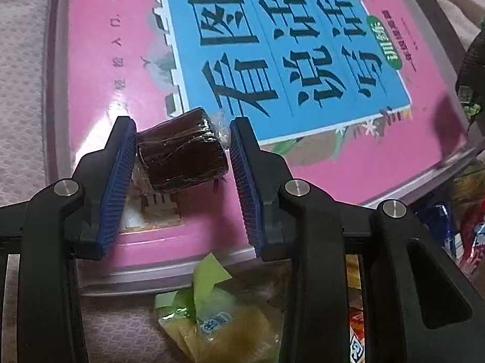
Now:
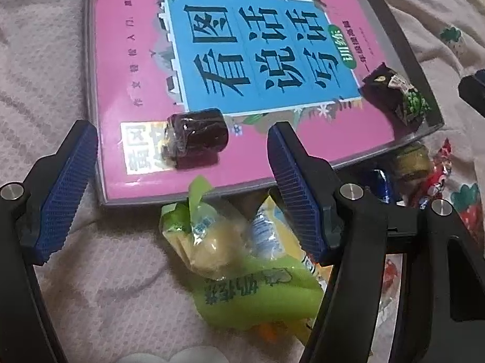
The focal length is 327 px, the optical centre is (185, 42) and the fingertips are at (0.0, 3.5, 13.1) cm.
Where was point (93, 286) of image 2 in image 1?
out of view
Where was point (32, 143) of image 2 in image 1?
out of view
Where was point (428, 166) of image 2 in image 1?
out of view
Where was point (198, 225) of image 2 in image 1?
[208, 322]
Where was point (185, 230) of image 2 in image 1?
[189, 318]
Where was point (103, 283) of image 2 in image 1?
out of view
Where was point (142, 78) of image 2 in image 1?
[130, 97]
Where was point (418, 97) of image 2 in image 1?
[472, 100]
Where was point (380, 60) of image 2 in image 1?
[426, 57]
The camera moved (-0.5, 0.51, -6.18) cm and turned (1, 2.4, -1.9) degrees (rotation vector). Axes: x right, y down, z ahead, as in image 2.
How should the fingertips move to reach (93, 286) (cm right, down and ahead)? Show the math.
Match in image 1: out of view, so can't triangulate
Depth ≈ 12.8 cm
Right of the camera ≈ -4.7 cm
Down from the camera ≈ 12.6 cm
From the fingertips = (right, down, depth) − fingertips = (-4.7, 12.6, 12.8) − (0.0, 3.5, 13.1) = (-4.7, 9.1, -0.3) cm
Would the fingertips close on that exact spot? no
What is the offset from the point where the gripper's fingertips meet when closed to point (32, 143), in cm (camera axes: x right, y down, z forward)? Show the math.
Match in image 1: out of view, so can't triangulate
Depth ≈ 16.4 cm
Right of the camera ≈ -8.6 cm
Down from the camera ≈ 5.7 cm
From the fingertips = (right, down, depth) − fingertips = (-8.6, 5.7, 16.4) − (0.0, 3.5, 13.1) = (-8.6, 2.2, 3.3) cm
Would the fingertips close on that exact spot? no
